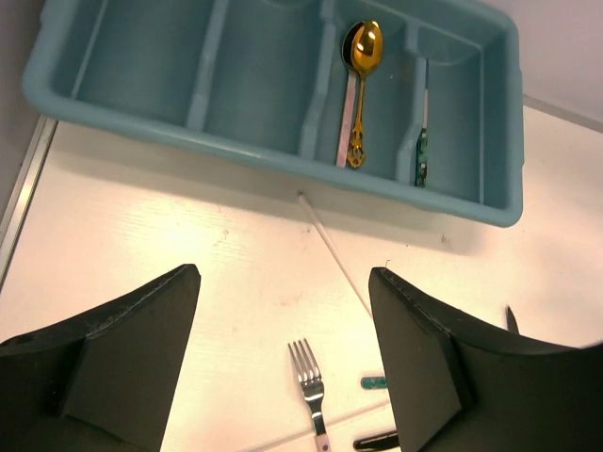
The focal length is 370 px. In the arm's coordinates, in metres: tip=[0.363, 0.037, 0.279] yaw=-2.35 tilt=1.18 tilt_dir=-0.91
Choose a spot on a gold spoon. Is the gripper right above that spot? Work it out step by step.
Gold spoon: at (367, 44)
Where the gripper would land: (218, 310)
Offset right in the picture ≈ 0.165 m
Offset up in the picture ≈ 0.341 m
Picture right, in the arm's axes = (cos(yaw), sin(yaw)) = (cos(-2.35), sin(-2.35)) = (-0.703, -0.711)
Picture up, in the arm's axes = (-sin(yaw), cos(yaw)) = (0.711, -0.703)
Move = offset right × picture right + offset up × picture up = 0.165 × (-0.703, -0.711) + 0.341 × (0.711, -0.703) = (0.126, -0.357) m
Goal = tip + move = (0.363, 0.037) + (0.126, -0.357) = (0.489, -0.320) m
Distance to move = √(0.126² + (-0.357)²) = 0.379 m
Lined up (within 0.02 m)? 0.379 ≥ 0.02, so no
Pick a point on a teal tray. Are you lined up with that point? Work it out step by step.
Teal tray: at (237, 80)
Where the gripper would land: (218, 310)
Offset right in the picture ≈ 0.005 m
Offset up in the picture ≈ 0.272 m
Picture right, in the arm's axes = (cos(yaw), sin(yaw)) = (cos(-2.35), sin(-2.35)) = (-0.703, -0.711)
Picture up, in the arm's axes = (-sin(yaw), cos(yaw)) = (0.711, -0.703)
Move = offset right × picture right + offset up × picture up = 0.005 × (-0.703, -0.711) + 0.272 × (0.711, -0.703) = (0.190, -0.195) m
Goal = tip + move = (0.363, 0.037) + (0.190, -0.195) = (0.553, -0.158) m
Distance to move = √(0.190² + (-0.195)²) = 0.272 m
Lined up (within 0.02 m)? 0.272 ≥ 0.02, so no
